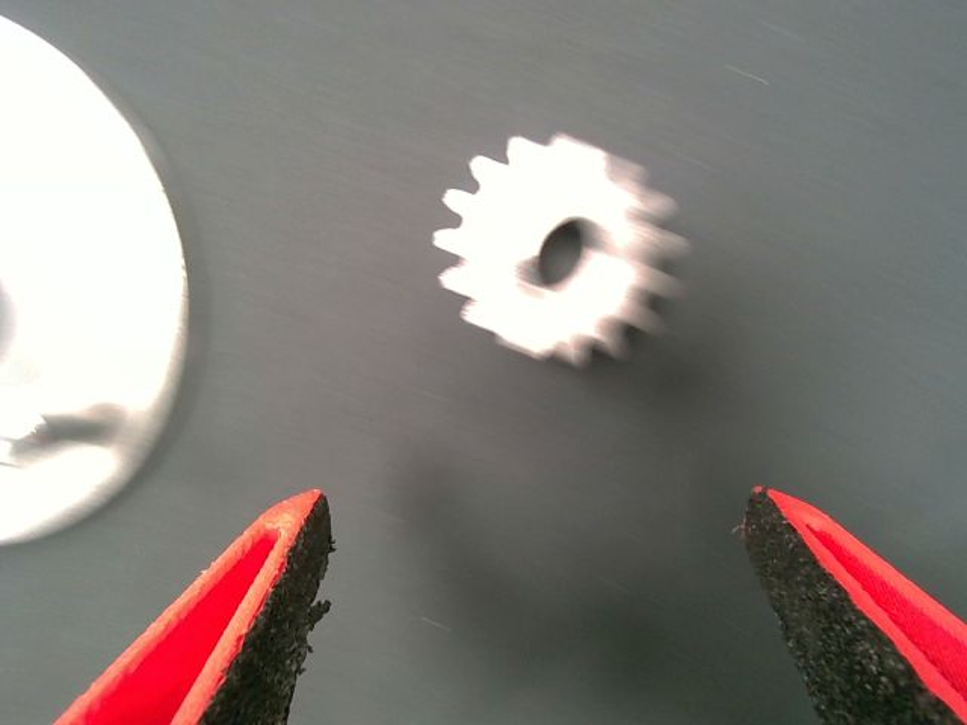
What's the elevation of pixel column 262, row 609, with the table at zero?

It's 76 mm up.

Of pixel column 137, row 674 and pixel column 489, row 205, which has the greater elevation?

Pixel column 137, row 674 is higher.

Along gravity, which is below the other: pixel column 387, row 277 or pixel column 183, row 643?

Pixel column 387, row 277 is lower.

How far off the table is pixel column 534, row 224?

It's 24 mm up.

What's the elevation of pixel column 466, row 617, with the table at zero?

It's 0 mm up.

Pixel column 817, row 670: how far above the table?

Its height is 65 mm.

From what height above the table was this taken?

It's 139 mm up.

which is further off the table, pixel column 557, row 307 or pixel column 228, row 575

It's pixel column 228, row 575.

